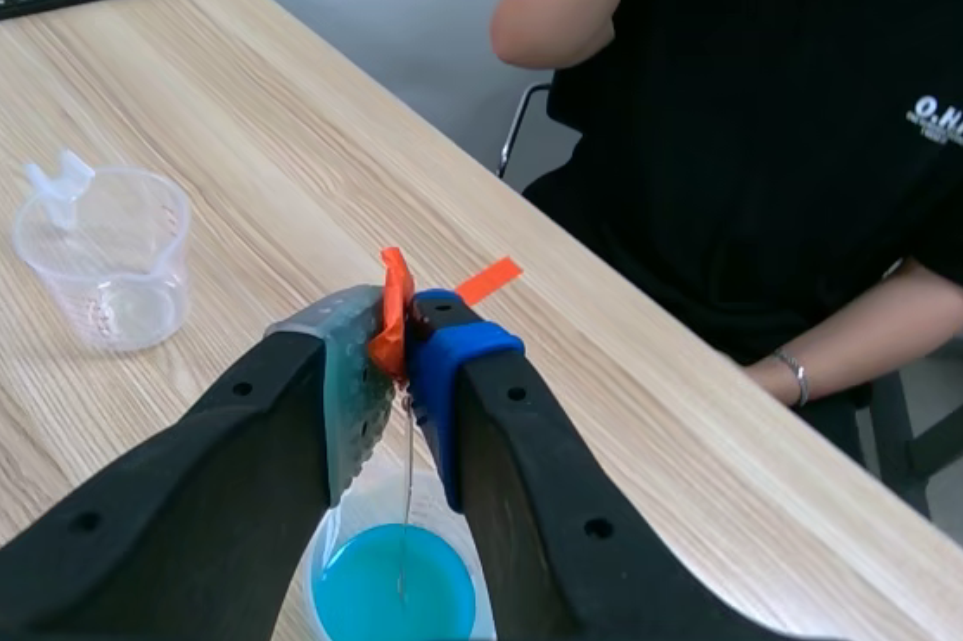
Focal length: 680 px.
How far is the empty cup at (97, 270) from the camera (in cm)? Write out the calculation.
Actual size ~ 10.7 cm
Opposite edges: (82, 338), (122, 168)
Size in the image = sqrt((122 - 82)**2 + (338 - 168)**2) = 175 px
Depth = focal length * actual size / size in the image = 680 * 10.7 / 175 = 41.6 cm
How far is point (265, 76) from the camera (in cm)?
63.5
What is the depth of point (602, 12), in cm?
60.2
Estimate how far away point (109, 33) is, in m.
0.637
